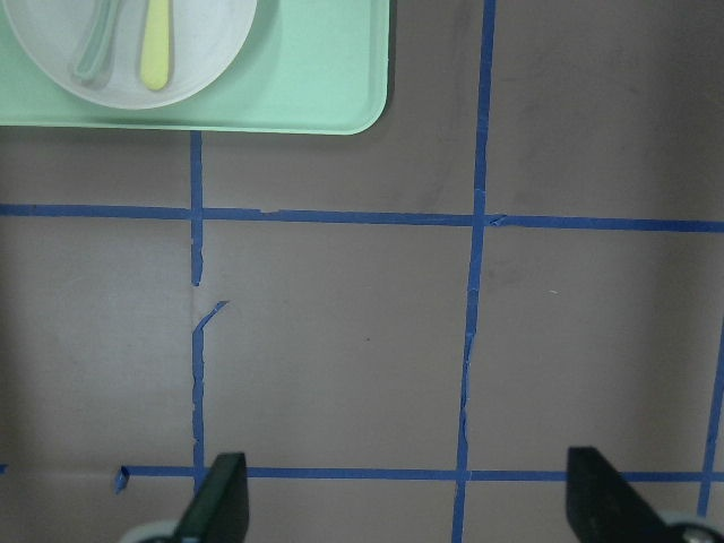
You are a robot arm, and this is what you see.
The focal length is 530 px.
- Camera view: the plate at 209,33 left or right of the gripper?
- Left, no doubt.
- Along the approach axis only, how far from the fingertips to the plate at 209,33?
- 28.9 cm more.
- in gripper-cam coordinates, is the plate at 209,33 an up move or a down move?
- In the picture, up.
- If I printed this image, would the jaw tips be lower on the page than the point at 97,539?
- No.
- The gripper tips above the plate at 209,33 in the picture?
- No.
